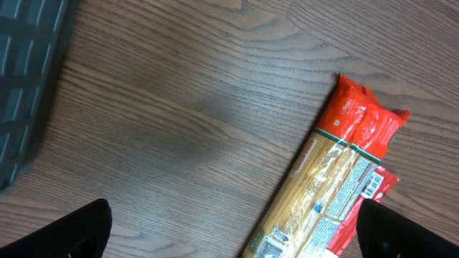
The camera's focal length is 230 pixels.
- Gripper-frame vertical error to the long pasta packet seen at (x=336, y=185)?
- down by 95 millimeters
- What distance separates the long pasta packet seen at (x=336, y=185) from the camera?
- 254 millimeters
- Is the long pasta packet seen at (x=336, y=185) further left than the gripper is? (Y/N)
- N
